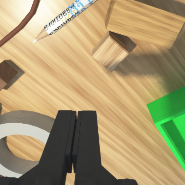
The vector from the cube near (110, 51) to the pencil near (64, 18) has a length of 5 cm.
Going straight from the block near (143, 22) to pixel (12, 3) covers 12 cm.
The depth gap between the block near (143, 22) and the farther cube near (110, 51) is 3 cm.
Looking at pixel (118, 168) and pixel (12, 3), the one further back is pixel (118, 168).
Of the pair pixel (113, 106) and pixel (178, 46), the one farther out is pixel (113, 106).
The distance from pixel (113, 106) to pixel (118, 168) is 12 cm.
